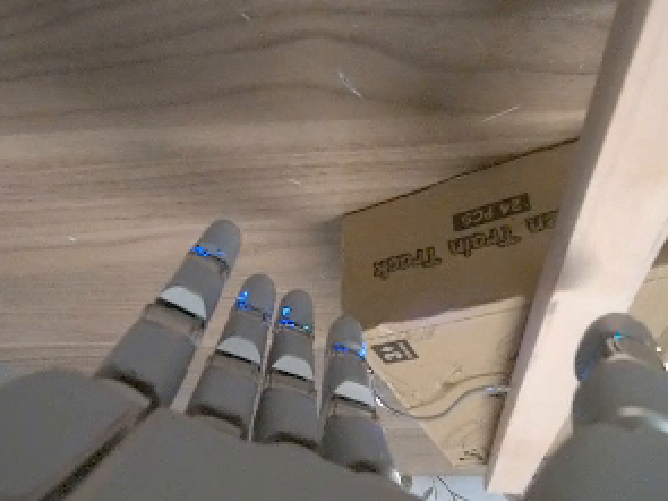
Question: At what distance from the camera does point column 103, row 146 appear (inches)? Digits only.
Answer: 8.9

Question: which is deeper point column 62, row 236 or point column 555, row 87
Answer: point column 62, row 236

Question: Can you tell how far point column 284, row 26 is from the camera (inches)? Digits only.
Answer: 7.4

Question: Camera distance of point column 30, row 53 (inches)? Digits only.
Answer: 7.7

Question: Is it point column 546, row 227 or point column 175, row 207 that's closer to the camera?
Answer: point column 546, row 227

